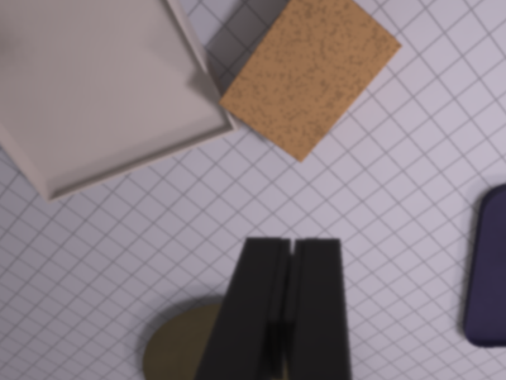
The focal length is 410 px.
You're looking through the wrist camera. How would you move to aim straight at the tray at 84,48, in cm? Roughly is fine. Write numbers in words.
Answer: left eighteen centimetres, up one centimetre
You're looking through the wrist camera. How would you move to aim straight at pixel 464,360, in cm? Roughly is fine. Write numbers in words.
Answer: right seventeen centimetres, down thirty-three centimetres
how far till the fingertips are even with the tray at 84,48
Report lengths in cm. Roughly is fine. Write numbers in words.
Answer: twenty-three centimetres
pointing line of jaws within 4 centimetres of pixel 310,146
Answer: no
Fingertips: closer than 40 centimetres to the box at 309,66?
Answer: yes
